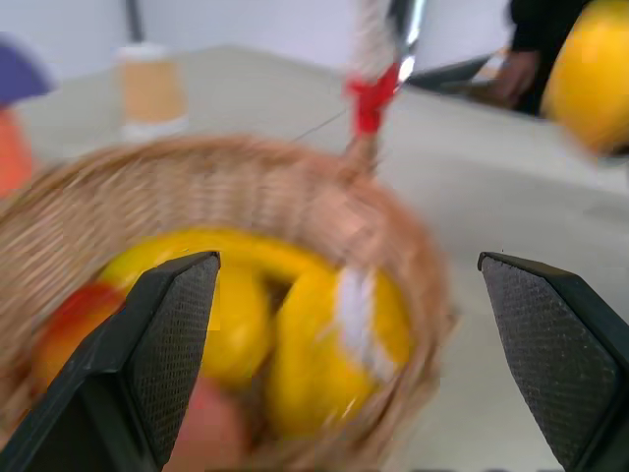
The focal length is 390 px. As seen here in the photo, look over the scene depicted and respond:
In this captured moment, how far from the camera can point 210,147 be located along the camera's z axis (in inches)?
8.69

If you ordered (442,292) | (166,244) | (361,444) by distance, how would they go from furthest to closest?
(166,244)
(442,292)
(361,444)

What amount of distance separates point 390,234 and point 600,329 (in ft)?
0.469

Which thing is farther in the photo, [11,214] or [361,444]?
[11,214]

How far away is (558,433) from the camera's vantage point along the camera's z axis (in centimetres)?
7.1

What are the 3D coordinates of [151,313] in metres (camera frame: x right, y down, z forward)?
(-0.028, 0.013, 0.067)

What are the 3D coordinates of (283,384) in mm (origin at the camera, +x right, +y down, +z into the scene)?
(-13, 64, 168)

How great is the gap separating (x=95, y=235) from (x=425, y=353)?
0.610 feet

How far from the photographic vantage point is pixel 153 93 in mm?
404

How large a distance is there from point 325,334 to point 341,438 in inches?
2.92

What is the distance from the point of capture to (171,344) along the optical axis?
0.237 ft

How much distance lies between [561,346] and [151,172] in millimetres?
213

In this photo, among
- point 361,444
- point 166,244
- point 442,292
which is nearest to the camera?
point 361,444

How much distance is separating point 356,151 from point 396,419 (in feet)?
0.443

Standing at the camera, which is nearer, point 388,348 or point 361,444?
point 361,444

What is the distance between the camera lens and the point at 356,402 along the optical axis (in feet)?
0.507

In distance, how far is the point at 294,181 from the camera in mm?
234

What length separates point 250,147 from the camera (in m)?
0.225

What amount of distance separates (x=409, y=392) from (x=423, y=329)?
3.0 cm

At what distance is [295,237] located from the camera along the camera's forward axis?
9.88 inches

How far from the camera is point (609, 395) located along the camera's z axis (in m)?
0.059

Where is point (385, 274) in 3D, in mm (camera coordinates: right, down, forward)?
(38, 20, 204)
